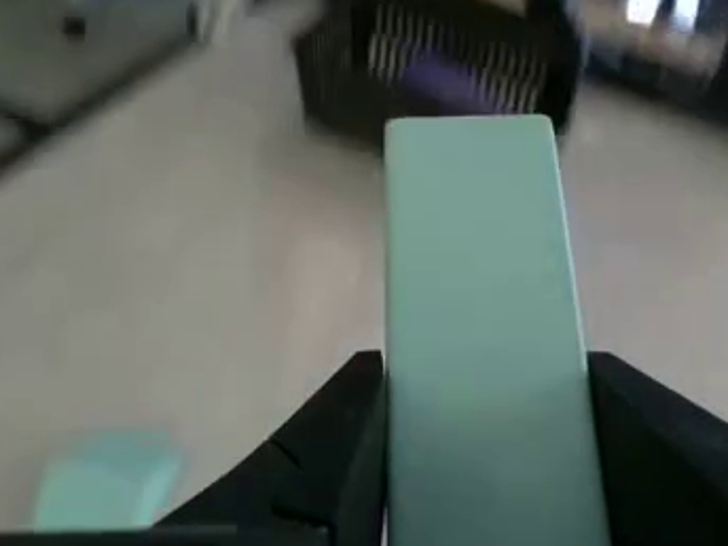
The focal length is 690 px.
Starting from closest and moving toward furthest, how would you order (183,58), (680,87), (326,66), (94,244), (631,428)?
(631,428)
(94,244)
(326,66)
(183,58)
(680,87)

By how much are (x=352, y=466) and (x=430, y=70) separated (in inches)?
14.69

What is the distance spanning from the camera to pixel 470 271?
9.9 cm

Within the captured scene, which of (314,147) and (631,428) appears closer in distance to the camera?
(631,428)

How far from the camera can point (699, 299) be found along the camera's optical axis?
0.35 meters

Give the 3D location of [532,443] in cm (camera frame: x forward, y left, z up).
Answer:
(8.5, -2.1, -2.1)

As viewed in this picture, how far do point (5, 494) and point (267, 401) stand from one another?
0.291 ft

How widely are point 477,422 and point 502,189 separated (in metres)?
0.04

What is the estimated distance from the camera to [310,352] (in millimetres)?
288

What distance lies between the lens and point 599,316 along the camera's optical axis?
32.7 cm

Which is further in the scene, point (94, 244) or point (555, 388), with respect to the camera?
point (94, 244)

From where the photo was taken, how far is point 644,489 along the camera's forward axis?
0.08 metres

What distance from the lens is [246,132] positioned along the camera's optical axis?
1.302 ft

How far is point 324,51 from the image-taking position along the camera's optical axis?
40.6cm

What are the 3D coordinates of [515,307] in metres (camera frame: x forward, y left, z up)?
(0.096, -0.022, -0.005)

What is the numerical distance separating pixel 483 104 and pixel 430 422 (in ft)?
1.07

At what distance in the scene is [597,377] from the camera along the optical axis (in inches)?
3.65

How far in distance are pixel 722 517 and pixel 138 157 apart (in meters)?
0.35

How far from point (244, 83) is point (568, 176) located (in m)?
0.21

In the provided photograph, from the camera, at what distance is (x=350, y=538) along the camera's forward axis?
7.2cm

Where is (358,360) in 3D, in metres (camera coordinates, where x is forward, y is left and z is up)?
(0.103, 0.000, -0.013)

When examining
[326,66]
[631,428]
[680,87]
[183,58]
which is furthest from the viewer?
[680,87]

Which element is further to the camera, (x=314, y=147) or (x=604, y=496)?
(x=314, y=147)
